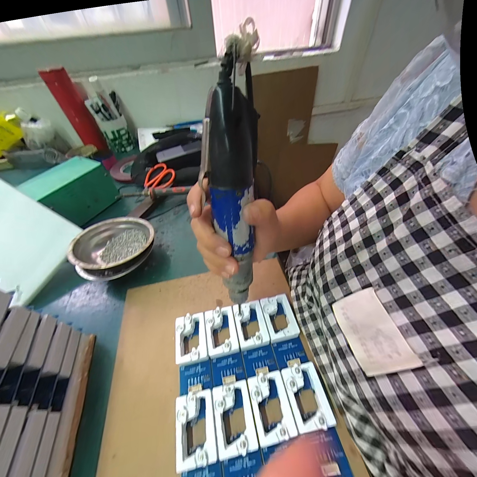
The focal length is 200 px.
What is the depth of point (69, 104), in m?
0.569
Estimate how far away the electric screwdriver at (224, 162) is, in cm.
18.9
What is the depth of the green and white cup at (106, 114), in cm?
61.0
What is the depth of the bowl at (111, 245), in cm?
36.8
